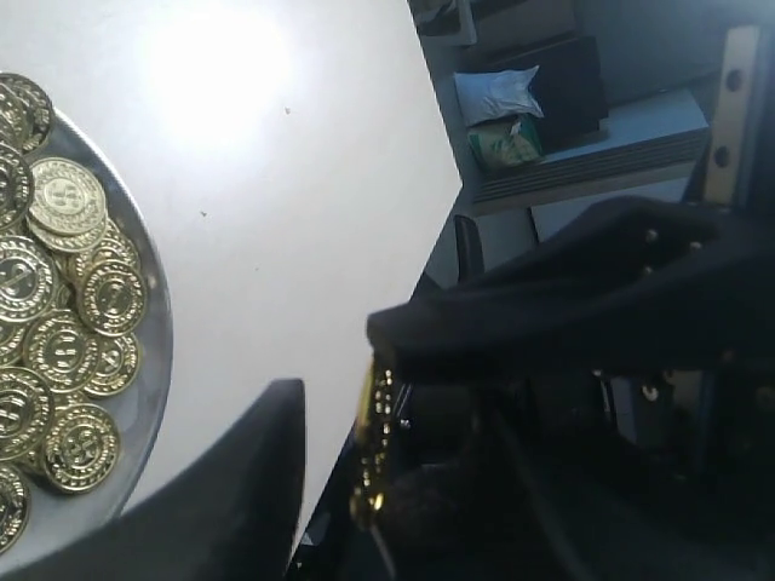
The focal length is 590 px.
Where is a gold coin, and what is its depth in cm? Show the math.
Pixel: (112, 295)
Edges: (99, 332), (126, 264)
Size in pixels = sqrt((126 - 99)**2 + (332 - 264)**2) = 73 px
Real size ~ 3.3 cm
Depth = focal length * real size / size in pixels = 590 * 3.3 / 73 = 26.7 cm
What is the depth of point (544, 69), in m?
3.119
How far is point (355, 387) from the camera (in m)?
0.470
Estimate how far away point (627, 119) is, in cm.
327.2
